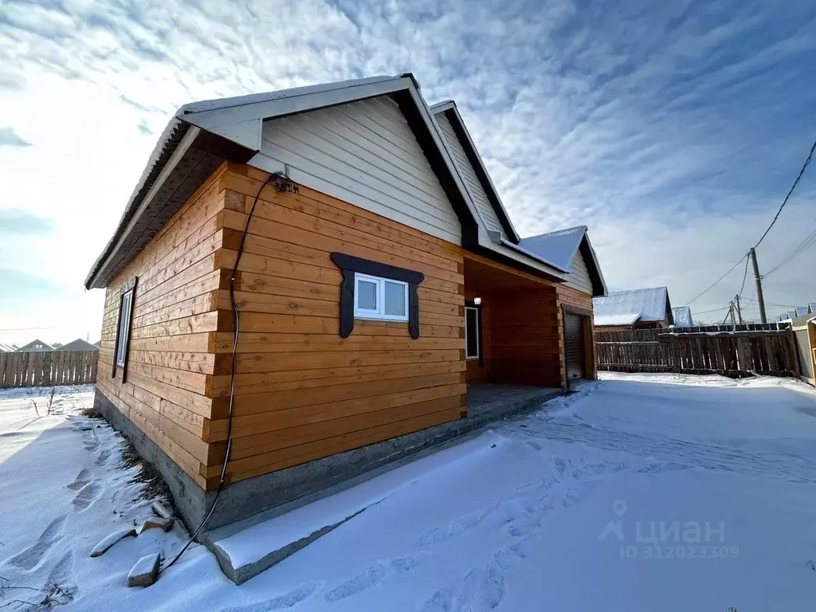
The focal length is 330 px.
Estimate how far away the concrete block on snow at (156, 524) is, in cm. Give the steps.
Edge pixels: (142, 524), (173, 523)
Physical span ≈ 28.0 cm
Span in the image = √((173 - 142)² + (524 - 523)²) = 31 px
Distance = focal length · physical span / span in the image = 330 · 28.0 / 31 = 298.1 cm
